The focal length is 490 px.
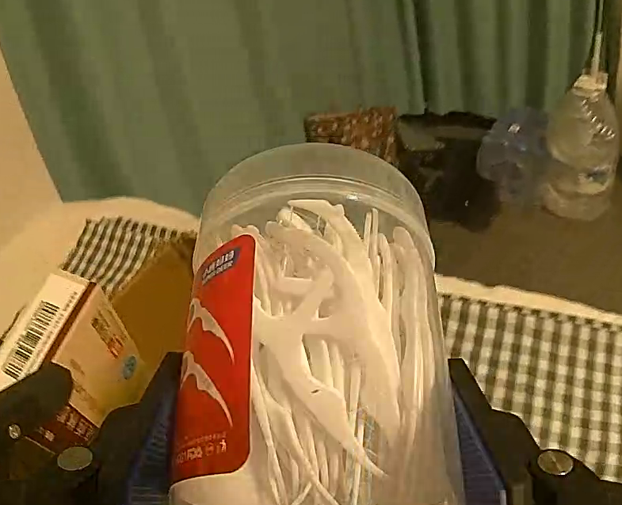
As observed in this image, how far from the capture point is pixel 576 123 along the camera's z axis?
123.2 cm

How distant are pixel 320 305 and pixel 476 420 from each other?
39mm

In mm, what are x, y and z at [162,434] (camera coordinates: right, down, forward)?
(-29, 36, 89)

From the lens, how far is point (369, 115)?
167.8 cm

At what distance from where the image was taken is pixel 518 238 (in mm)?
1385

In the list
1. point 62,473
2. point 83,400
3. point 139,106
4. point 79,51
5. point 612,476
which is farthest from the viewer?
point 139,106

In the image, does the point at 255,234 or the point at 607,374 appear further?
the point at 607,374

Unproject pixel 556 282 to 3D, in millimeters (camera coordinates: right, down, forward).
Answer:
(677, 88, 1231)

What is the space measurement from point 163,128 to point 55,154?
0.241 m

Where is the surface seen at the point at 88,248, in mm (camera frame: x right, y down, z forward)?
(-308, -4, 630)

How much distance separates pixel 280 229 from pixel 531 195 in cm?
153.4

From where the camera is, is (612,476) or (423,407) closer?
(423,407)

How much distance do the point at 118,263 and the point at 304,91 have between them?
1056 mm

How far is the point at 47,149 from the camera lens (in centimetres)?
81.9

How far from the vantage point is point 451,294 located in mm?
468

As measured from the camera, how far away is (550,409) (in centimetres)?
36.2

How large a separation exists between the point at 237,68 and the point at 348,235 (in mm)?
1136

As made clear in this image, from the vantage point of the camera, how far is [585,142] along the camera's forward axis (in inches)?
48.25

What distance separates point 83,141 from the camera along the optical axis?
0.870 metres

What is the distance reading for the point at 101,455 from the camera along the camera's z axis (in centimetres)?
7.6

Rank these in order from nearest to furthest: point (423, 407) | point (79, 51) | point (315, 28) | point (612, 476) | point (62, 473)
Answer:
point (62, 473) → point (423, 407) → point (612, 476) → point (79, 51) → point (315, 28)

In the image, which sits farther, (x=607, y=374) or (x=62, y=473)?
(x=607, y=374)

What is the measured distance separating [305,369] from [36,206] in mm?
756
